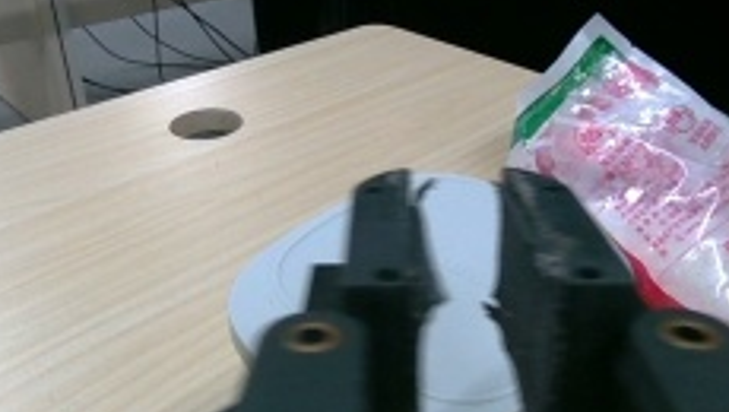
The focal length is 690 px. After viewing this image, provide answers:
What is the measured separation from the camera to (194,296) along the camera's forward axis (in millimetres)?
325

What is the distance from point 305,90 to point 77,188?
191 millimetres

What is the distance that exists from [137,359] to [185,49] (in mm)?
1667

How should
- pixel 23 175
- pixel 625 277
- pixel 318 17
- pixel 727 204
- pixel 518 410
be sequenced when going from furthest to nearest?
1. pixel 318 17
2. pixel 23 175
3. pixel 727 204
4. pixel 518 410
5. pixel 625 277

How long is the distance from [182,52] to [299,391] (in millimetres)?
1886

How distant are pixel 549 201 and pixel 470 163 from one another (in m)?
0.339

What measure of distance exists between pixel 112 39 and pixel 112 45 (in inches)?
0.65

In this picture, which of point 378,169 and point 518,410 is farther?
point 378,169

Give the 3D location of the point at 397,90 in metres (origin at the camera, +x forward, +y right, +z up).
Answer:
(0.533, 0.026, 0.090)

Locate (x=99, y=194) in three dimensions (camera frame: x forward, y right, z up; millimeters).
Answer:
(402, -151, 7)

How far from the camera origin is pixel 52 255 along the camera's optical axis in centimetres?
35.2

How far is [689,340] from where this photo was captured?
0.234 feet

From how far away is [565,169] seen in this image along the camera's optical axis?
0.339 metres

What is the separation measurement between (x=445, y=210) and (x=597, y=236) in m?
0.092

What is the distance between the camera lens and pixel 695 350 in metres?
0.068

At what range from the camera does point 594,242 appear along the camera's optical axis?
3.35 inches

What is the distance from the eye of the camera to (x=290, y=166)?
42.9 centimetres

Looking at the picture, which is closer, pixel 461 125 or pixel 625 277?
pixel 625 277

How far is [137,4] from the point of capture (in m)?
1.670

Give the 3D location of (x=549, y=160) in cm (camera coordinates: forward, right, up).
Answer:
(35.2, 9.6, 2.4)

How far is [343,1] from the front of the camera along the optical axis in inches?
53.68

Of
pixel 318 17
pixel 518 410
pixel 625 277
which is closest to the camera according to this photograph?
pixel 625 277

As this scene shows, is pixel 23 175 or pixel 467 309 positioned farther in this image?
pixel 23 175
